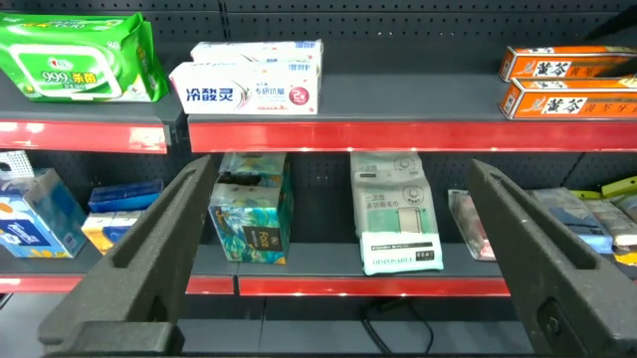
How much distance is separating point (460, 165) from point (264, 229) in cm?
54.3

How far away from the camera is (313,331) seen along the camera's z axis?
97.9 centimetres

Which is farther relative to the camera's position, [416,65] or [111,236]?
[111,236]

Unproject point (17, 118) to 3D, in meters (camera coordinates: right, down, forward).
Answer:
(-0.413, -0.095, 0.451)

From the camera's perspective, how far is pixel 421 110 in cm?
45.1

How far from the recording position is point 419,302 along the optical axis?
3.427 feet

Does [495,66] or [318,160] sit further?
[318,160]

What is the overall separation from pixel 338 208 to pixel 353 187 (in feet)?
0.361

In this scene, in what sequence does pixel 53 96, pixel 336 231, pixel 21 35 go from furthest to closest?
1. pixel 336 231
2. pixel 53 96
3. pixel 21 35

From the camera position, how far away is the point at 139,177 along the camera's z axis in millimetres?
845

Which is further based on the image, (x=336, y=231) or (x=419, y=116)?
(x=336, y=231)

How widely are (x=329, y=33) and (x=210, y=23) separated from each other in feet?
0.771

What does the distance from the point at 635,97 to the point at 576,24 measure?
0.309 metres

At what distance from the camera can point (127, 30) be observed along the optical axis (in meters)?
0.408

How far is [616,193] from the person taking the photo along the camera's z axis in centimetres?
85.0

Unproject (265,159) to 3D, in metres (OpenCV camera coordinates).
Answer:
(-0.111, -0.058, 0.708)

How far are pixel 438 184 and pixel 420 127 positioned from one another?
49.4 centimetres

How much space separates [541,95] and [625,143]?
146mm

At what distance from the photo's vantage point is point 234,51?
48.2cm

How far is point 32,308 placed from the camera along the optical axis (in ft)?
3.309

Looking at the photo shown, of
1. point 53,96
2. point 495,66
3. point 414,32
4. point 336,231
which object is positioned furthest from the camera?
point 336,231

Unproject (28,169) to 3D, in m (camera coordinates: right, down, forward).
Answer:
(-0.591, -0.036, 0.668)

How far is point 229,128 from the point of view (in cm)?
44.8
